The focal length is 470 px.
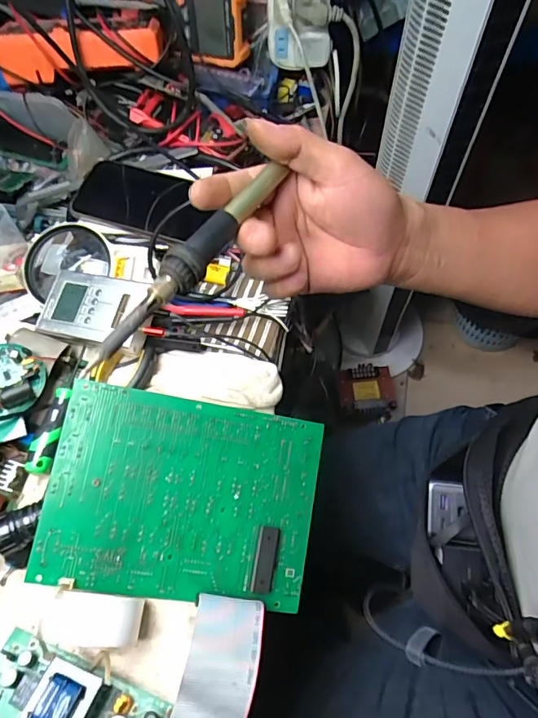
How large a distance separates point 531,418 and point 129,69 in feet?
1.822

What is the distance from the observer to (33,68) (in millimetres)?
510

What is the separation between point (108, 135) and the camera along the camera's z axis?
0.595 meters

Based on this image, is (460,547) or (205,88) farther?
(205,88)

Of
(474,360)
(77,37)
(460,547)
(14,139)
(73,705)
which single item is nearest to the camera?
(73,705)

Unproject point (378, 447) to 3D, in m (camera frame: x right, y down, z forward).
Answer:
(0.135, 0.109, 0.580)

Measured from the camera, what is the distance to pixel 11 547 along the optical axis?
1.212ft

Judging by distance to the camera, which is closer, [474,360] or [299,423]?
[299,423]

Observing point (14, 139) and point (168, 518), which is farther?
point (14, 139)

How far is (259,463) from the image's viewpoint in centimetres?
41.1

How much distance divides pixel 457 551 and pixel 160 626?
258 millimetres

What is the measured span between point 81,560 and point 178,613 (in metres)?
0.088

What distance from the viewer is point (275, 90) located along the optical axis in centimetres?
61.6

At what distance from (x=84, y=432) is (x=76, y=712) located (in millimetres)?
191

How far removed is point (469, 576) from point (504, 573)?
6.2 centimetres

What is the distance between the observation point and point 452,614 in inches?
15.84

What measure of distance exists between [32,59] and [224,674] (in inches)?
23.99

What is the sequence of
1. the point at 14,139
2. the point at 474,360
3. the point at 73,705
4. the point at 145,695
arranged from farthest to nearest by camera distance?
the point at 474,360
the point at 14,139
the point at 145,695
the point at 73,705

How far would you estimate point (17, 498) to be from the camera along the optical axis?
416mm

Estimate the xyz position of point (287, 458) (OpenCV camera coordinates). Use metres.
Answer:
(0.016, 0.088, 0.418)

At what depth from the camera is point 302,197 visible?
308 millimetres

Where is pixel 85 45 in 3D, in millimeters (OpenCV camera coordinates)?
(-197, -338, 509)

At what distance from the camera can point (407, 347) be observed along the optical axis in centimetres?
118.6
